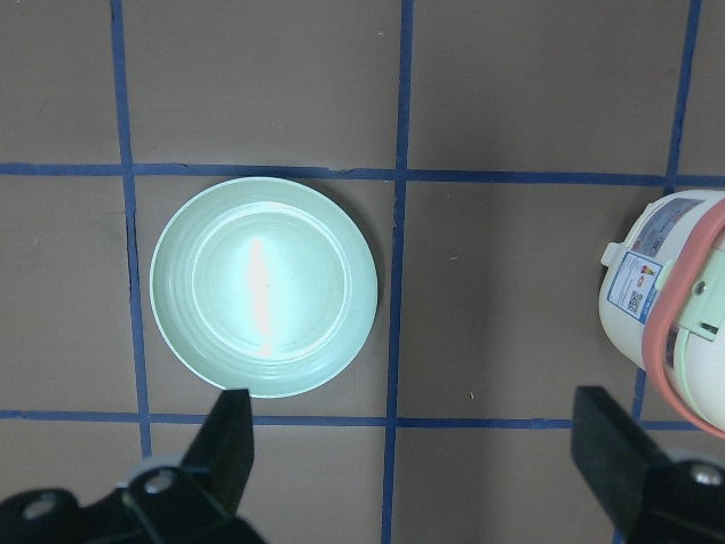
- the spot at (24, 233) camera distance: 0.483 m
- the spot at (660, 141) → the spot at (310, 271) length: 0.335 m
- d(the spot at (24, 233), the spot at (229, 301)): 0.195 m
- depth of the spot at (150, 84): 0.465 m
